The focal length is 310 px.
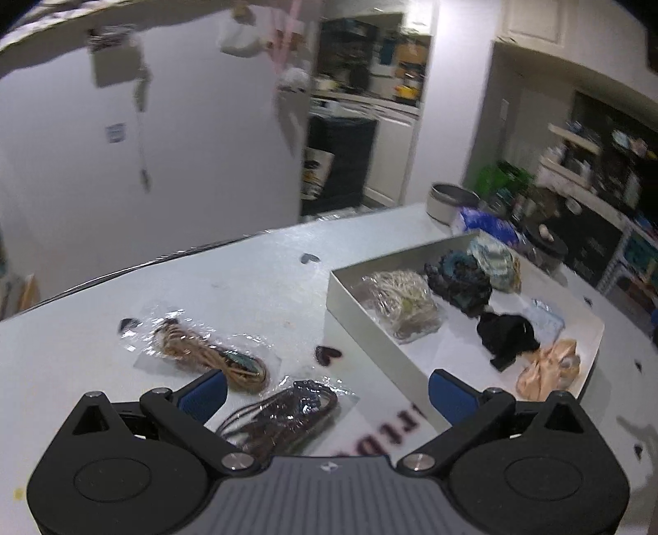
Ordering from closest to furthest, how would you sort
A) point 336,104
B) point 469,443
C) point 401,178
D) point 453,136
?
point 469,443 → point 453,136 → point 401,178 → point 336,104

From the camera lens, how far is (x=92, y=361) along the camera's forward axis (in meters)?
0.250

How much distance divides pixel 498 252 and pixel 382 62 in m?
2.814

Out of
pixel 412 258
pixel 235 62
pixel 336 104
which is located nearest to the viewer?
pixel 412 258

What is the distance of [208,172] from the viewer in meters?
0.911

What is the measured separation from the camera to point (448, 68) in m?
1.369

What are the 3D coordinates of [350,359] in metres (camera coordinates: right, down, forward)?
(0.022, 0.059, 0.305)

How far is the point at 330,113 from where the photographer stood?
7.800 ft

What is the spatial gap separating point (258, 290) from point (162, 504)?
0.333 m

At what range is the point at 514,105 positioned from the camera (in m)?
1.472

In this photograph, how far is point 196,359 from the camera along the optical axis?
0.259 meters

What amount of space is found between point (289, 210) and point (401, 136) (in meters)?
1.249

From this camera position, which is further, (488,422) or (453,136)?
(453,136)

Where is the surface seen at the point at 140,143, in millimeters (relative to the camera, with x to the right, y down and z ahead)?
(-568, -476, 714)

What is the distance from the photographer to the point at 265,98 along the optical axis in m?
0.850

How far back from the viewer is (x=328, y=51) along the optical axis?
253.5cm

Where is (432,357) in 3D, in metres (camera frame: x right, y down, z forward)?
(0.111, 0.060, 0.313)

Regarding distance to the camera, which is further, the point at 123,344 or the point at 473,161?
the point at 473,161

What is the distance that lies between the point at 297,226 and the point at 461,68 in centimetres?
171.1

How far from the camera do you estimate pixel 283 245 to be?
0.456 meters

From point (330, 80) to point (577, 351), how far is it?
9.669 feet

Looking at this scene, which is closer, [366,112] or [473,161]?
[473,161]

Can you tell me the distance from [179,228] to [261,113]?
0.486 m
